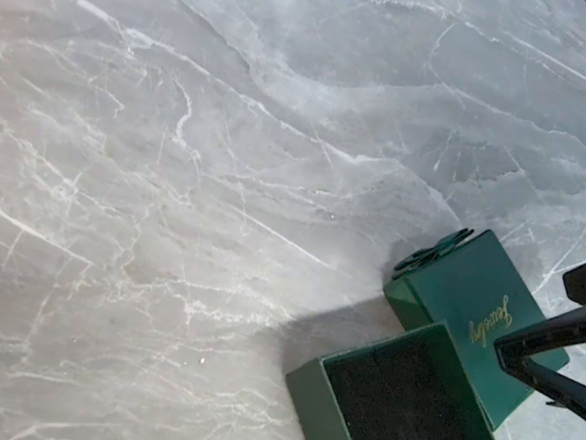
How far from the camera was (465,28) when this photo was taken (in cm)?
46.4

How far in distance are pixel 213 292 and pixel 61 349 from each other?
0.073 m

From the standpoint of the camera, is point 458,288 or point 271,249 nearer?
point 271,249

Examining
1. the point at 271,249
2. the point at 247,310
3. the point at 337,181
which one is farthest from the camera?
the point at 337,181

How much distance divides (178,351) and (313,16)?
0.831 feet

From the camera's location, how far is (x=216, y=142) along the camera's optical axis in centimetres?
28.2

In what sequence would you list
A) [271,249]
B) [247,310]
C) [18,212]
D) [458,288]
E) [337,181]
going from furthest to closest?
[337,181] → [458,288] → [271,249] → [247,310] → [18,212]

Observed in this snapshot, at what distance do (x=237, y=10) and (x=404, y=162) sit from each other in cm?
14.6

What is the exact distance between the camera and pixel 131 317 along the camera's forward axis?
0.218m

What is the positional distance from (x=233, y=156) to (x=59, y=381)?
0.143 m

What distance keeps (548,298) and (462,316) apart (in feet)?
0.351

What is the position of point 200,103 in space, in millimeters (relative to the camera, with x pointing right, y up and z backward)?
(-55, 62, -290)

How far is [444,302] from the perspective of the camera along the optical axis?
281mm

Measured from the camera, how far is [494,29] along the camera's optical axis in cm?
48.5

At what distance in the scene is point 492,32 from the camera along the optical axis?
481 mm

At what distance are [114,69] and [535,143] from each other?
0.338 metres

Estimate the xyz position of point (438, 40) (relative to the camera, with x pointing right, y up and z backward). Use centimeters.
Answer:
(11.8, 13.8, -43.4)

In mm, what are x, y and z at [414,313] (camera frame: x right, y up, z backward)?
(66, -49, -278)

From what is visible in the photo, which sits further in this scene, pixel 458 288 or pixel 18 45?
pixel 458 288

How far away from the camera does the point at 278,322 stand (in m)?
0.251

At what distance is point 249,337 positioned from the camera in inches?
9.47

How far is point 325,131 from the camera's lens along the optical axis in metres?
0.325

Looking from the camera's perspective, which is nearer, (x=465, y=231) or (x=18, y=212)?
(x=18, y=212)
